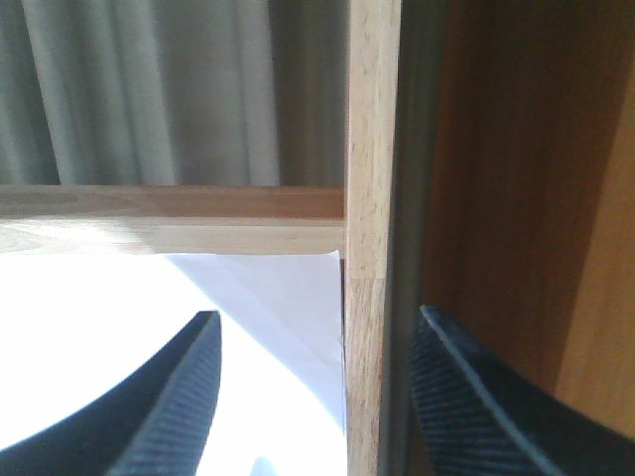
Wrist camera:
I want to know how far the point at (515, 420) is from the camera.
7.2cm
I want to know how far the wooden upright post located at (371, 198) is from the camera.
18.0cm
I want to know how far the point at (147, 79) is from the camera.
56.7cm
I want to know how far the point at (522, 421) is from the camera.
7.2cm
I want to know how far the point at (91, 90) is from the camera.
57.1cm
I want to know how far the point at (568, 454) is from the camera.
6.3cm
